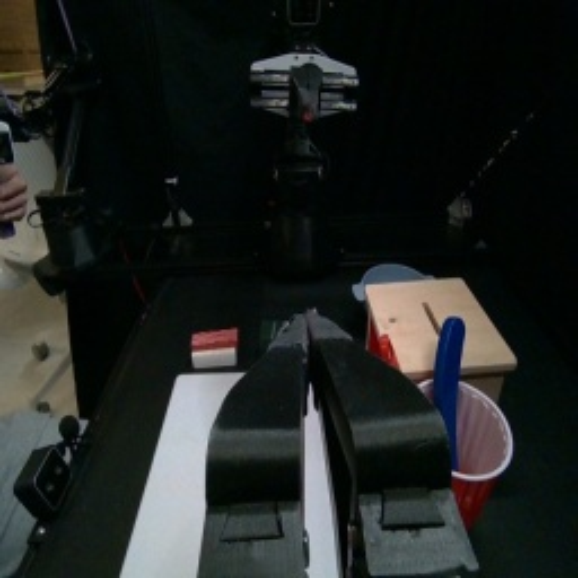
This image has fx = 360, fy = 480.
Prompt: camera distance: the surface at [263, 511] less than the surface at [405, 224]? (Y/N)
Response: Y

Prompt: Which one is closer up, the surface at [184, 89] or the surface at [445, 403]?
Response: the surface at [445, 403]

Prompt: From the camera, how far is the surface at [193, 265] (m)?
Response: about 0.772m

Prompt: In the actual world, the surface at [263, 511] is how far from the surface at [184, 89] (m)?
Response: about 0.854m

